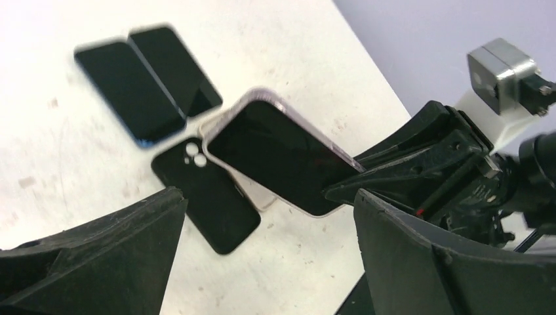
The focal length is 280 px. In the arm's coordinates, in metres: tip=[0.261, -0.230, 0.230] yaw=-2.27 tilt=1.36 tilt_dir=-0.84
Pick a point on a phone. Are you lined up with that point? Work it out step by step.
Phone: at (263, 142)
Spot straight below the gripper: (167, 245)
Offset right in the picture ≈ 0.023 m
Offset up in the picture ≈ 0.058 m
Picture right, in the arm's axes = (cos(yaw), sin(yaw)) = (cos(-2.27), sin(-2.27)) = (-0.644, -0.765)
Picture up, in the arm's axes = (-sin(yaw), cos(yaw)) = (0.765, -0.644)
Move = offset right × picture right + offset up × picture up = 0.023 × (-0.644, -0.765) + 0.058 × (0.765, -0.644) = (0.030, -0.055) m
New position = tip + move = (0.261, -0.230) + (0.030, -0.055) = (0.291, -0.285) m
Distance to move = √(0.030² + (-0.055)²) = 0.063 m
Lined up (within 0.02 m)? 0.063 ≥ 0.02, so no
